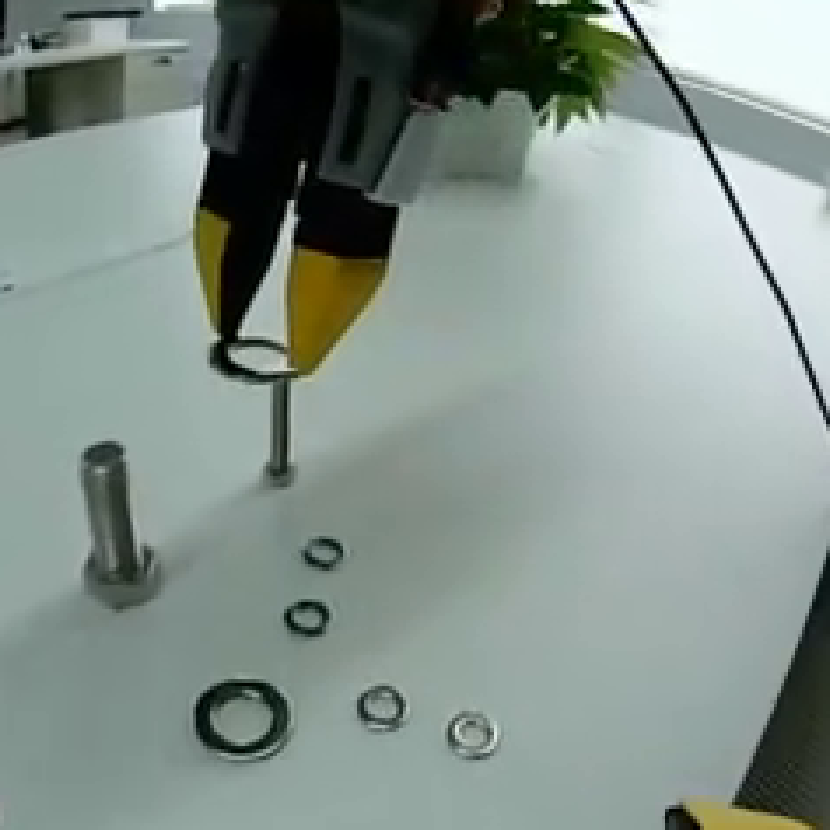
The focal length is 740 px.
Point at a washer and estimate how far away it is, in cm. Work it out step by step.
Pixel: (225, 691)
Edges: (194, 721), (292, 721)
Span in the image = 292 - 194 = 98 px
Actual span ≈ 3.6 cm
Depth = focal length · actual span / span in the image = 740 · 3.6 / 98 = 27.2 cm
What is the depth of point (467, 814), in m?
0.23
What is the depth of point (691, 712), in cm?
26.9
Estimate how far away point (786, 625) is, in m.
0.31
